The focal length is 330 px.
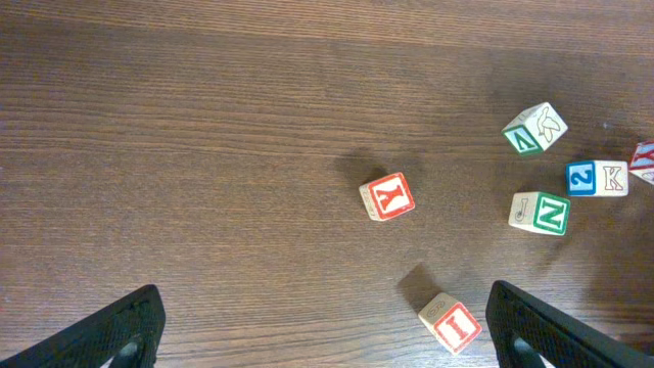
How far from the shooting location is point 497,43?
309 mm

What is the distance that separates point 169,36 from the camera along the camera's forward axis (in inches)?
10.83

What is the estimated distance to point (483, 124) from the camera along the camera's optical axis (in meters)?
0.30

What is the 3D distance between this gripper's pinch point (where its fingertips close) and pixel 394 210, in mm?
165

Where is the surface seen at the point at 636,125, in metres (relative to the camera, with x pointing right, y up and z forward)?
(0.299, 0.059, 0.319)

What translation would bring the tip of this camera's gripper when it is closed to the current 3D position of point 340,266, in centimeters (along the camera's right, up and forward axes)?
(1.1, -3.4, 18.1)

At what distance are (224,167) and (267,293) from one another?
0.357ft

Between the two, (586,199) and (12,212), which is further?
(586,199)

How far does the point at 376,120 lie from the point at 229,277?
0.18 meters

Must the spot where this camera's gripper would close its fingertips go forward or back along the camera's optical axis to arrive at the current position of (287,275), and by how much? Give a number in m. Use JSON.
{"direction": "forward", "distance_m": 0.176}

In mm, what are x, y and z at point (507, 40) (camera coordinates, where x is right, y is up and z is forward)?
(169, 137, 310)

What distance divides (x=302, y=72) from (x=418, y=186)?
14.1 cm

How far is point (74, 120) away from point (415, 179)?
0.932ft

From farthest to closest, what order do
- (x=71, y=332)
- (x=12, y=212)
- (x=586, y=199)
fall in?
(x=586, y=199) → (x=12, y=212) → (x=71, y=332)

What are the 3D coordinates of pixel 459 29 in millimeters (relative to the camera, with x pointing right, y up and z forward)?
(121, 145, 306)

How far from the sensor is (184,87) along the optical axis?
273 mm

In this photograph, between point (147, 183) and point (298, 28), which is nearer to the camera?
point (147, 183)

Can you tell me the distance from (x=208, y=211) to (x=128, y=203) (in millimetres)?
63

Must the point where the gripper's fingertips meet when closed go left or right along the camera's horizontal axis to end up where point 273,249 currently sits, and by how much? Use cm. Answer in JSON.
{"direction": "left", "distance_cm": 4.4}

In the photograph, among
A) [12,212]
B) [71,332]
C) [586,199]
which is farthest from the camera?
[586,199]

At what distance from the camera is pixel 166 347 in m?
0.26

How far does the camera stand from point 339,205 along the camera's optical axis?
28.0 cm

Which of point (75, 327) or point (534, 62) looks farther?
point (534, 62)

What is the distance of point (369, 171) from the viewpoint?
28.5 cm

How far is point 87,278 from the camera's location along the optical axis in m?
0.25

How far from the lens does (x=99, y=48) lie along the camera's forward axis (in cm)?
26.8

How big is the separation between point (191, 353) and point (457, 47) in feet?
1.14
